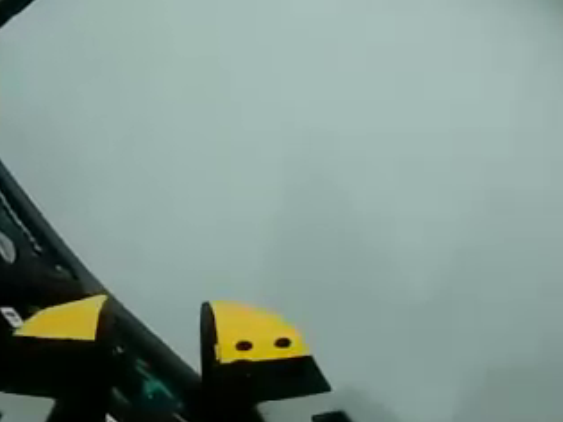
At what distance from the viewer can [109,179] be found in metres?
0.629

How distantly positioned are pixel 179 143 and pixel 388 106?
414mm

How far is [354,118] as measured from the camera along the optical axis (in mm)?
699

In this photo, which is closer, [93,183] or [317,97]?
[93,183]

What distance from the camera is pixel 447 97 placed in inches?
28.75

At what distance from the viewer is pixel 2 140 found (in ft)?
2.037

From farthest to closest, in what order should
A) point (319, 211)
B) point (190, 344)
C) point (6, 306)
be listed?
point (319, 211)
point (190, 344)
point (6, 306)

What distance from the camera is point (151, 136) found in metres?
0.656

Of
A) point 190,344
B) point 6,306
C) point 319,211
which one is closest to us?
point 6,306

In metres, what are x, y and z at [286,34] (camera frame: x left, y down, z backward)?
(-0.025, -0.362, -0.736)

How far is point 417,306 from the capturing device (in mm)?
625

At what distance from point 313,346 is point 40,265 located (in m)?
0.445

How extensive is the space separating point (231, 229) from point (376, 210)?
0.834 ft

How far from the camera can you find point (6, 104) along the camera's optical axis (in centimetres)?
64.0

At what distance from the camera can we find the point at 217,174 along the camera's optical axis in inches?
25.58

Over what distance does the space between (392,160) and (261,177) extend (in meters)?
0.247

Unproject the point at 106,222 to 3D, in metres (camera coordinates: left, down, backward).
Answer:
(0.301, 0.028, -0.611)

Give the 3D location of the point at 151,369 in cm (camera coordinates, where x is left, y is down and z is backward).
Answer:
(11.1, 15.6, -32.5)

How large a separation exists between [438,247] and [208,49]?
59.7 centimetres

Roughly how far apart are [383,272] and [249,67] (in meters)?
0.463

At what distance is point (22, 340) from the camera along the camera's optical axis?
7.2cm

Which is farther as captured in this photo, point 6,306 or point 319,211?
point 319,211
